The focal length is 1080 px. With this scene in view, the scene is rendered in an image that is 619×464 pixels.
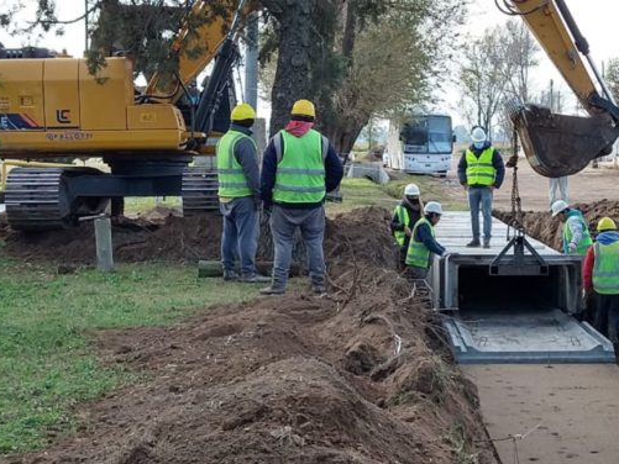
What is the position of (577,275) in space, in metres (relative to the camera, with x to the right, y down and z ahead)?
(3.27, 0.53, 13.19)

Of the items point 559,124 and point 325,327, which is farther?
point 559,124

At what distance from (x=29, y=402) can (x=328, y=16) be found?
26.5 feet

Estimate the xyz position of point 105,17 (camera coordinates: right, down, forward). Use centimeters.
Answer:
(-243, -256, 1294)

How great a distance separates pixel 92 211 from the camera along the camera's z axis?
16.9 metres

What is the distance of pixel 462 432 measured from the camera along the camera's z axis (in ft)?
23.5

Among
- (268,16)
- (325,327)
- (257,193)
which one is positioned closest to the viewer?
(325,327)

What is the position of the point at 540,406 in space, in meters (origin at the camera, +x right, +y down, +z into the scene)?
(2.13, 1.62, 10.00)

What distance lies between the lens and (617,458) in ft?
27.3

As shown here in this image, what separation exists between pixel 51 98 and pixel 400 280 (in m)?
5.66

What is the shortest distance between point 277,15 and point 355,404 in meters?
8.27

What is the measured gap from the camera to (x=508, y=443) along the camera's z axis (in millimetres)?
8829

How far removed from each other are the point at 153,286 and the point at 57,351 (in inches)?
151

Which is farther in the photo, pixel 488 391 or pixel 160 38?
pixel 160 38

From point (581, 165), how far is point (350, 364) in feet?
21.5

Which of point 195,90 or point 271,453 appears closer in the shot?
point 271,453

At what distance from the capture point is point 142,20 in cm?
1314

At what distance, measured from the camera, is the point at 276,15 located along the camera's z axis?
1302cm

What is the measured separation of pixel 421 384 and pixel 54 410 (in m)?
2.52

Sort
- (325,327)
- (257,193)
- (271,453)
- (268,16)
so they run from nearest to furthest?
1. (271,453)
2. (325,327)
3. (257,193)
4. (268,16)

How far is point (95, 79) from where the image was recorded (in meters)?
14.3

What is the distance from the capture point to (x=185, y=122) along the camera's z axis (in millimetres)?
15665

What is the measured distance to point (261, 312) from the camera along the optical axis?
8939 mm
